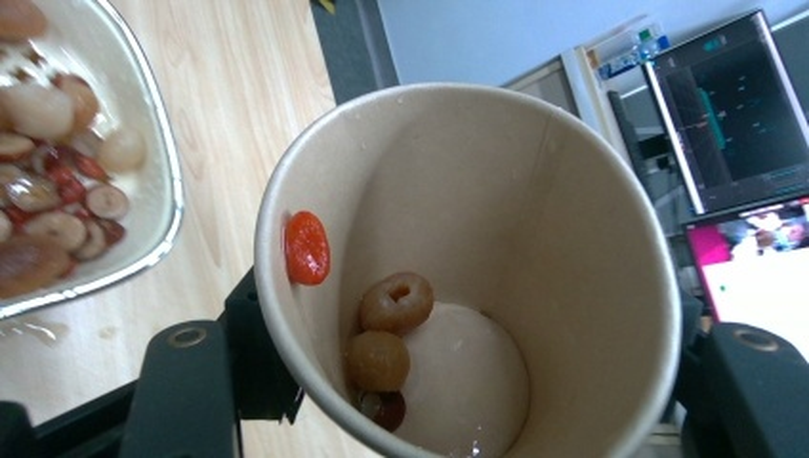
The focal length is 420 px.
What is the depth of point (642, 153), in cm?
163.8
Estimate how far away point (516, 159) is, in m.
0.105
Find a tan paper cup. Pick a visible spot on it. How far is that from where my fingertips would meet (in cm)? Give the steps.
Where the fingertips would meet: pixel (436, 253), depth ≈ 11.2 cm
Tan paper cup: pixel (468, 266), depth ≈ 14.6 cm
Ahead = object depth - fingertip depth = 14.6 - 11.2 = 3.4 cm
Right of the fingertips ≈ 1.4 cm
Down from the fingertips ≈ 0.7 cm
Distance = √(ahead² + right² + down²) = √(3.4² + 1.4² + 0.7²) = 3.7 cm
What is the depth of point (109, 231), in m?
0.174
